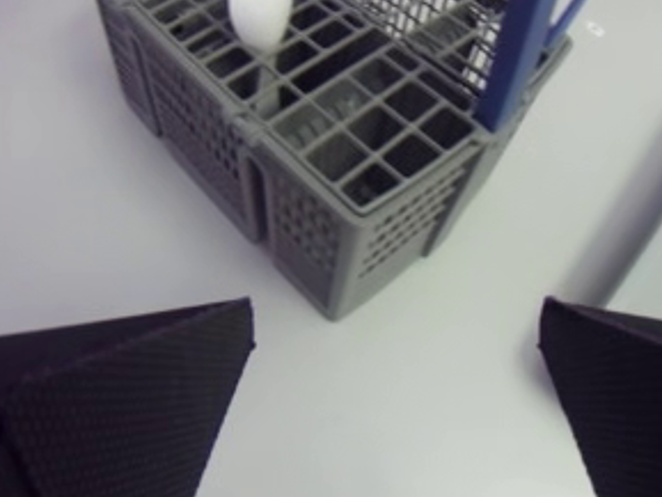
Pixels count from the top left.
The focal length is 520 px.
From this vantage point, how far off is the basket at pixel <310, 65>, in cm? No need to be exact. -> 20 cm
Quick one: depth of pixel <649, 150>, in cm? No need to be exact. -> 34 cm
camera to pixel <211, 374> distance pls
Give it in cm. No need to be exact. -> 9 cm
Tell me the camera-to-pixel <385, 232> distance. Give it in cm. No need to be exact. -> 19 cm
